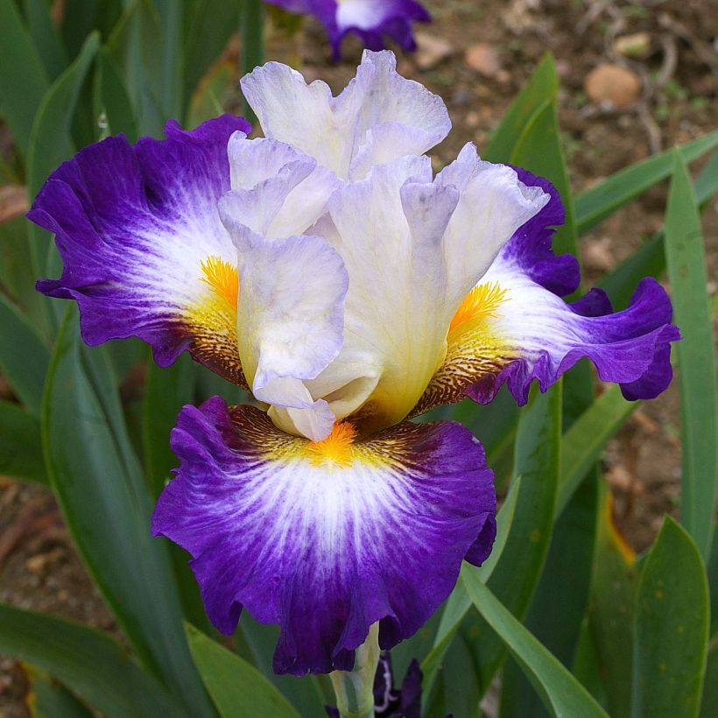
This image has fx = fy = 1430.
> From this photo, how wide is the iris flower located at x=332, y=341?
12.6 centimeters
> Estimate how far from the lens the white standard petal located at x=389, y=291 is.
31.1 centimeters
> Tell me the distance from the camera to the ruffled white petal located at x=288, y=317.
30.5 centimeters
